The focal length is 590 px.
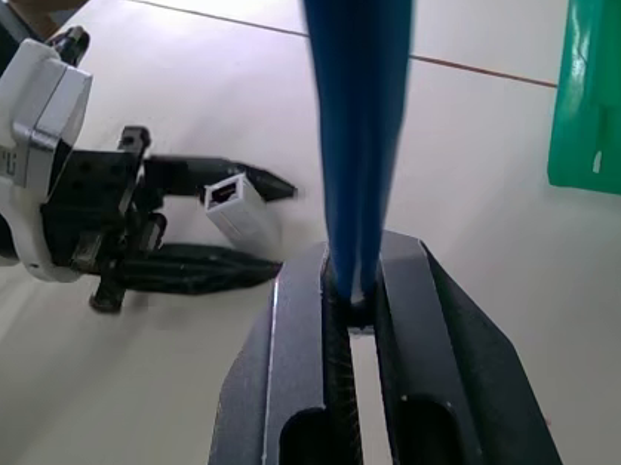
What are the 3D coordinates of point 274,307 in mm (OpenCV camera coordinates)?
(-5, 10, 79)

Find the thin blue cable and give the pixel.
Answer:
[351, 71]

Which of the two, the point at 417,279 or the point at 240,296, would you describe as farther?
the point at 240,296

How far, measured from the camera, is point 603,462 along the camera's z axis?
0.566 ft

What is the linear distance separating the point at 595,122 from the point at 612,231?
42 mm

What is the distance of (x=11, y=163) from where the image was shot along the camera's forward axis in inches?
9.30

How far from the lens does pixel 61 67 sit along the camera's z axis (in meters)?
0.245

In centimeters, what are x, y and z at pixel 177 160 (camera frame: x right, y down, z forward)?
(-6.8, -3.7, 29.7)

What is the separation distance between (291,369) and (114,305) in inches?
9.37

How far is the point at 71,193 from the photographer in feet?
0.882

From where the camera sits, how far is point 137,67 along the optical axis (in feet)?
1.567

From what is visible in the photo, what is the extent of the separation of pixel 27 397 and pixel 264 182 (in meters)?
0.156

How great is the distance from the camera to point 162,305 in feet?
0.924

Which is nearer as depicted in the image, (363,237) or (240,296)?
(363,237)

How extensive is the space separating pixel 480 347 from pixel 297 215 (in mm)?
224

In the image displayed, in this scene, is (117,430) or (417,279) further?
(117,430)

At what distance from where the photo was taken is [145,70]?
467 millimetres

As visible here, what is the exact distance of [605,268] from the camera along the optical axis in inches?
8.21
